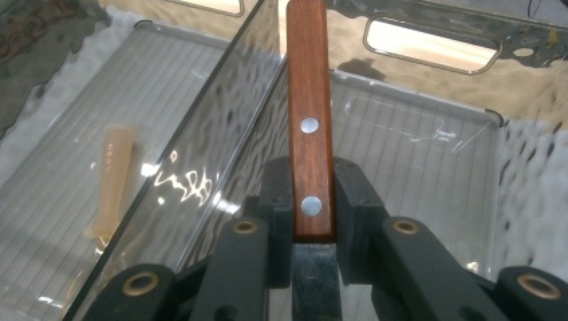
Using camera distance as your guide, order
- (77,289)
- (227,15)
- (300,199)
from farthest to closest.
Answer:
1. (227,15)
2. (77,289)
3. (300,199)

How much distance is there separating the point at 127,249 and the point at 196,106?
0.073 metres

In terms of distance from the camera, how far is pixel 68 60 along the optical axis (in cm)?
23.3

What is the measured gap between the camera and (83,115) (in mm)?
236

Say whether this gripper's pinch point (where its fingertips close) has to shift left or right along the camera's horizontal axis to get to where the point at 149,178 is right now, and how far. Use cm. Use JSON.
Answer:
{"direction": "left", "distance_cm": 6.9}

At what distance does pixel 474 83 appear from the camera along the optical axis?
20.8cm

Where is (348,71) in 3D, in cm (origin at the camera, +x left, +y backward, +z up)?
(-5.5, -24.3, 7.4)

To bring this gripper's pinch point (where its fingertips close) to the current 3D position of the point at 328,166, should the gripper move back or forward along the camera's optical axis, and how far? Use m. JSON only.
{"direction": "back", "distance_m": 0.024}

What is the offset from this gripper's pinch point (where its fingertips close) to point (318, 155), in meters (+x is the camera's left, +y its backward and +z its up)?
(-0.002, 0.023, 0.008)

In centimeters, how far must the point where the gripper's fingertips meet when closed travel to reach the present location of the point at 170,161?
6.8

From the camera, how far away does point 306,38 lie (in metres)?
0.098

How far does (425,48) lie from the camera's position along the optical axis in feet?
0.658

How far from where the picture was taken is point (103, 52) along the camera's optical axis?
0.856 feet

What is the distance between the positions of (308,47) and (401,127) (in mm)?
150

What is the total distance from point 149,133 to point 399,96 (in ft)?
0.660

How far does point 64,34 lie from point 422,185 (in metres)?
0.291

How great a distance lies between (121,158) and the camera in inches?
8.00

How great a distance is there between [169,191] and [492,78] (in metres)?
0.221

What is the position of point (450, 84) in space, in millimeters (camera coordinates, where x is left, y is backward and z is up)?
(-125, -217, 57)

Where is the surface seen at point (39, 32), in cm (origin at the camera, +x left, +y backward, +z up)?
(17.5, -20.8, 9.2)

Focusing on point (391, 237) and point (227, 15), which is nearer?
point (391, 237)

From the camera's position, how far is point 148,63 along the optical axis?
10.18 inches

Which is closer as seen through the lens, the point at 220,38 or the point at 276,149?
the point at 276,149

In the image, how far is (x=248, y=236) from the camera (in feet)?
0.215

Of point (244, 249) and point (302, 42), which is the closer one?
point (244, 249)

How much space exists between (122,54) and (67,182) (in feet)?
0.413

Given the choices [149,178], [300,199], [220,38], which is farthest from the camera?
[220,38]
